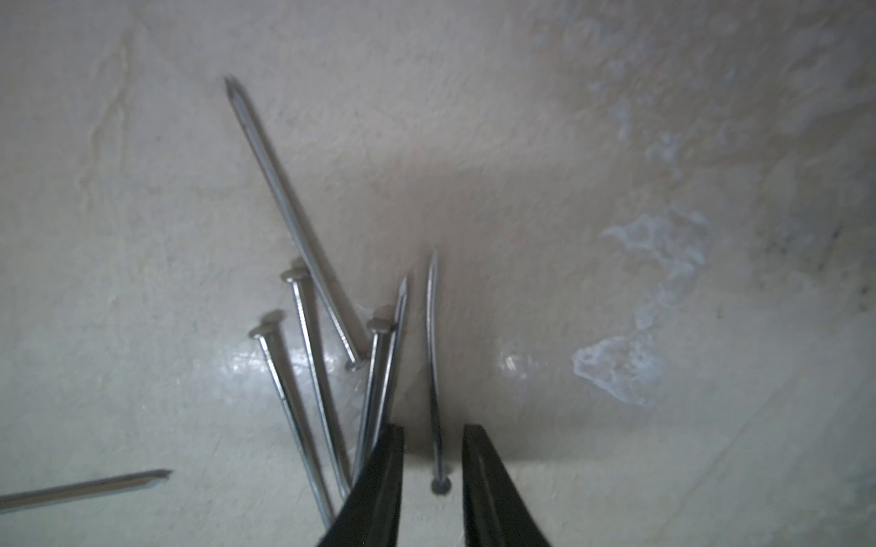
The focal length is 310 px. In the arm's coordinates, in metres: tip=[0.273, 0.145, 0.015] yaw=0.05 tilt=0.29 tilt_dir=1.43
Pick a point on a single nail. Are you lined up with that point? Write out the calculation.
Single nail: at (434, 379)
Where the gripper would land: (433, 435)
Gap right in the image ~ 0.000 m
Gap up in the image ~ 0.019 m
Image right, in the arm's axes = (cos(yaw), sin(yaw)) = (cos(0.05), sin(0.05)) = (0.999, 0.050)
Image up, in the arm's axes = (-sin(yaw), cos(yaw)) = (-0.050, 0.999)
Move = gap right * image right + gap up * image up = 0.000 * (0.999, 0.050) + 0.019 * (-0.050, 0.999) = (-0.001, 0.019) m
Target = tip + move = (0.273, 0.145) + (-0.001, 0.019) = (0.272, 0.164) m
Distance to move = sqrt((-0.001)**2 + 0.019**2) = 0.019 m
Lined up (within 0.02 m)? 0.019 < 0.02, so yes
